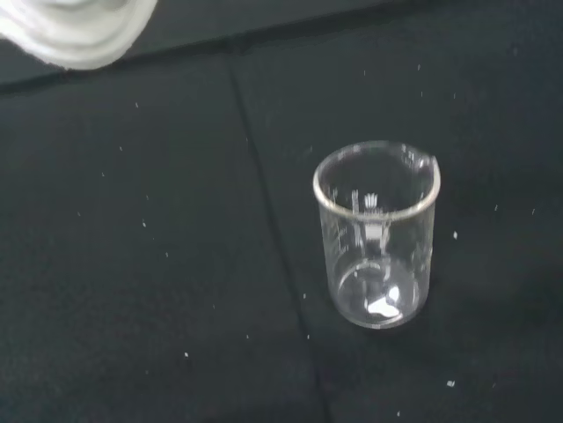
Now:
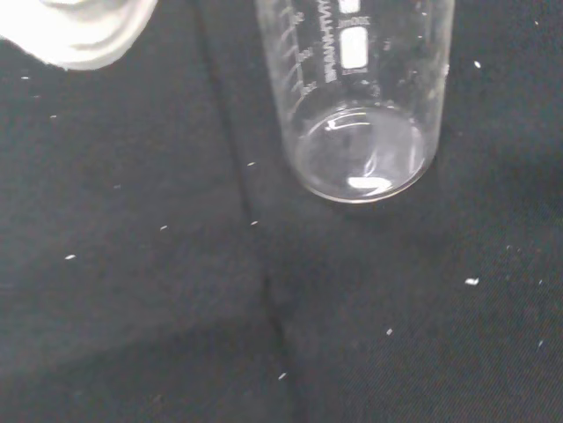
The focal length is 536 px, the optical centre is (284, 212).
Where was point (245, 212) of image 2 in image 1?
[301, 329]
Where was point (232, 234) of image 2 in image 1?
[294, 345]
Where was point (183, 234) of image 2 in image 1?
[261, 343]
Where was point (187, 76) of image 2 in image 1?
[259, 230]
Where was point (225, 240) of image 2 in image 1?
[289, 348]
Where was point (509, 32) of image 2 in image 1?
[476, 211]
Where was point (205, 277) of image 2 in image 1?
[277, 373]
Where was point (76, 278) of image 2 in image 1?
[192, 371]
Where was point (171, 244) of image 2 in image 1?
[253, 350]
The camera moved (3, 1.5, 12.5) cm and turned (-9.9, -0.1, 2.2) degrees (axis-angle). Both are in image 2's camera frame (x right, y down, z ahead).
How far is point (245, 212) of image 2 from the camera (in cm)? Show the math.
In image 1: (301, 329)
Lens distortion: small
With the camera's turn undone = (301, 329) rotated by (9.9, 0.1, -2.2) degrees = (304, 234)
Disparity in x = 304 - 245 = 59 px
Pixels from centre = 304 - 284 = 20 px
Depth = (focal length * move right - pixels from centre * move ahead) / disparity = (536 * 3 - 20 * 12.5) / 59 = (1608 - 250) / 59 = 1358 / 59 = 23.0 cm
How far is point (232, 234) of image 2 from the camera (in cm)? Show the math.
In image 1: (294, 345)
Lens distortion: small
With the camera's turn undone = (294, 345) rotated by (9.9, 0.1, -2.2) degrees = (298, 249)
Disparity in x = 298 - 232 = 66 px
Pixels from centre = 298 - 284 = 14 px
Depth = (focal length * move right - pixels from centre * move ahead) / disparity = (536 * 3 - 14 * 12.5) / 66 = (1608 - 175) / 66 = 1433 / 66 = 21.7 cm
